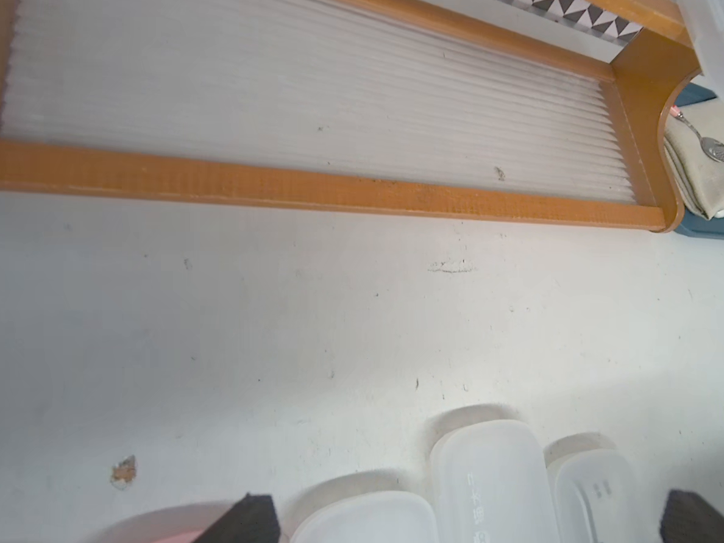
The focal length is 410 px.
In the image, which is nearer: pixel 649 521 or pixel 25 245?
pixel 25 245

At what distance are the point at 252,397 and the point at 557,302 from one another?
0.232 m

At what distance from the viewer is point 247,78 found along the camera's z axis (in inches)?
10.98

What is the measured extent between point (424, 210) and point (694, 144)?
1.246 feet

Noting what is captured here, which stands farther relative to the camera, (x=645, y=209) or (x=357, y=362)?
(x=645, y=209)

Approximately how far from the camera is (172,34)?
27.3 centimetres

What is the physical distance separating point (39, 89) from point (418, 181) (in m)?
0.209

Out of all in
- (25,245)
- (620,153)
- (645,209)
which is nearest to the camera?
(25,245)

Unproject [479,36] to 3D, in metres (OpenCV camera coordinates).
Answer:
(0.107, -0.198, 0.351)

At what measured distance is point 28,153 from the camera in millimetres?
220

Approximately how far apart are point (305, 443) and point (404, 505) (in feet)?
0.211

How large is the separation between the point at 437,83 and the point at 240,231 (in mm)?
192

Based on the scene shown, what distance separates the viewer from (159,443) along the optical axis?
0.716 ft

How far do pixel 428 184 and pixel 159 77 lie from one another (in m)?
0.169

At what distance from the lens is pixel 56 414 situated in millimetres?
214

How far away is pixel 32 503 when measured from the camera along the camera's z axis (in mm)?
201

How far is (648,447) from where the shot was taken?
11.51 inches

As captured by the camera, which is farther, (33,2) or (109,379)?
(33,2)

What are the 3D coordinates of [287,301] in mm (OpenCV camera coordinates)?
(-40, 17, 255)

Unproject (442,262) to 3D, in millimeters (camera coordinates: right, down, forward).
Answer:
(61, -6, 291)

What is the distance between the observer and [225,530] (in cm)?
8.7

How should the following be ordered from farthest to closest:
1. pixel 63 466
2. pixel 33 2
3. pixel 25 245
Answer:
pixel 33 2 > pixel 25 245 > pixel 63 466

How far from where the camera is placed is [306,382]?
0.243 metres
